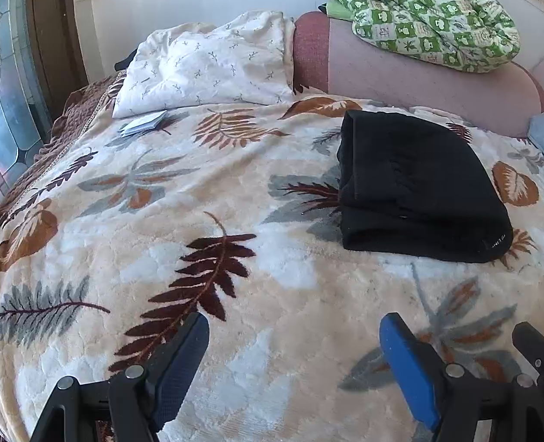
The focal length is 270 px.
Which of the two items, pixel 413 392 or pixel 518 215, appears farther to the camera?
pixel 518 215

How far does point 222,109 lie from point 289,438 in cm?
48.7

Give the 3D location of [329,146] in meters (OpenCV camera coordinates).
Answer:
(0.078, -0.105, 0.358)

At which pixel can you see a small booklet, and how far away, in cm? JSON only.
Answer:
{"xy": [144, 123], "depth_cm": 42.2}

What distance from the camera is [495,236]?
187mm

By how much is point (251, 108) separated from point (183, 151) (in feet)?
0.526

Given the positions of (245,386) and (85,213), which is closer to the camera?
(245,386)

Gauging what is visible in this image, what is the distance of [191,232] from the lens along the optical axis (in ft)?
0.762

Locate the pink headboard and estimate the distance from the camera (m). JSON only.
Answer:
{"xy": [426, 79], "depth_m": 0.472}

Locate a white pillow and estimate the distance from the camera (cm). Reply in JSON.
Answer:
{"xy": [209, 66], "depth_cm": 45.7}

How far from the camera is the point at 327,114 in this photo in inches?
17.31

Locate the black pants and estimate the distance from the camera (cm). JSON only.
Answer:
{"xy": [413, 187], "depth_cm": 20.1}

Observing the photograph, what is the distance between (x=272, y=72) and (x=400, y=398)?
54.5cm

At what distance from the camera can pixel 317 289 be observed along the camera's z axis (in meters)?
0.187

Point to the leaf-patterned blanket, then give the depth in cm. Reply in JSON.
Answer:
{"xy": [209, 221], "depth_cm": 24.6}

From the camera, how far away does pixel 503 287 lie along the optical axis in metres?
0.171

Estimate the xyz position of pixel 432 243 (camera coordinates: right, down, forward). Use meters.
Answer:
(0.143, 0.018, 0.206)

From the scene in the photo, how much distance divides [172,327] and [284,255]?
101 millimetres

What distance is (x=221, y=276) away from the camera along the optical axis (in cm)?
20.0

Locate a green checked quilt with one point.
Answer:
(421, 9)

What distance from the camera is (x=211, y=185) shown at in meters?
0.286

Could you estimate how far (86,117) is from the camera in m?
0.487

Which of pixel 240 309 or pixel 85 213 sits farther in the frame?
pixel 85 213
